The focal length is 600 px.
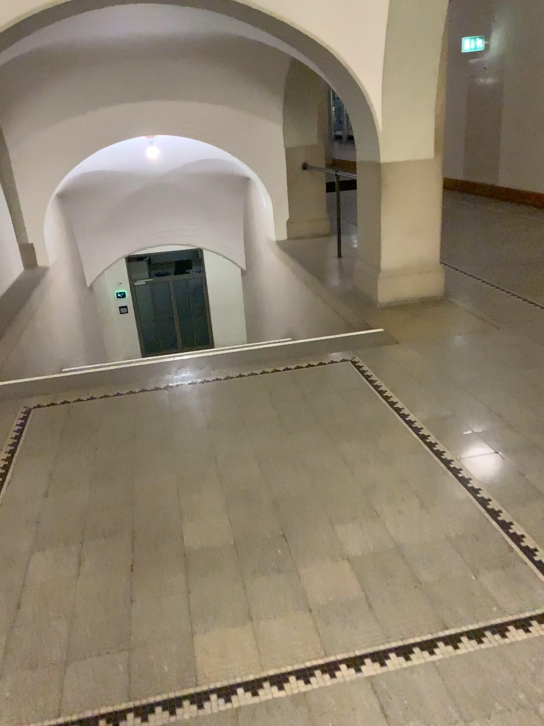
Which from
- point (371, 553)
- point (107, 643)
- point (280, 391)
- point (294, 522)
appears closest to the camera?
point (107, 643)

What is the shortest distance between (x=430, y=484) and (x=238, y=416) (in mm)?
1192

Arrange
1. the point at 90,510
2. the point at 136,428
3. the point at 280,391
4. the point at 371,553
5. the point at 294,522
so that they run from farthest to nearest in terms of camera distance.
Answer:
the point at 280,391
the point at 136,428
the point at 90,510
the point at 294,522
the point at 371,553

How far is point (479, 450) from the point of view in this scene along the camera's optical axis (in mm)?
2830

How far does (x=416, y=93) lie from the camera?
14.9 ft

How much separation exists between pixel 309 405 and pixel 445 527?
4.10 ft

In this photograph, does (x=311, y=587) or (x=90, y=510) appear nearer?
(x=311, y=587)

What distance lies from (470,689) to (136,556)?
127cm

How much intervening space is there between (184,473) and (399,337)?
2078mm

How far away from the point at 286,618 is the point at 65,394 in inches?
93.6

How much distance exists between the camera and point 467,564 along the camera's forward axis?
2.16m

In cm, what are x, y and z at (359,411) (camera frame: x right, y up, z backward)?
(49, -31, -332)

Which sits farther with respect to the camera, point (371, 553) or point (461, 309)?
point (461, 309)

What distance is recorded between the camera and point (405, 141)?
4.67m

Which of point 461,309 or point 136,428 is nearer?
point 136,428

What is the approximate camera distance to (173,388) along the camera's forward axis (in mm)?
3809

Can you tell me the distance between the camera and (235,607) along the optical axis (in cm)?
205

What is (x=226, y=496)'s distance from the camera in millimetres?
2668

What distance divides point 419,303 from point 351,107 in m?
1.65

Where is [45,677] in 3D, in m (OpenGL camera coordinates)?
(-0.69, -0.98, -1.83)

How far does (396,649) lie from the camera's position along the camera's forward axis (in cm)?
184

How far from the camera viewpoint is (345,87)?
15.2ft

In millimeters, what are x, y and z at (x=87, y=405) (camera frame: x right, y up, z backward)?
(-1123, -310, -3686)
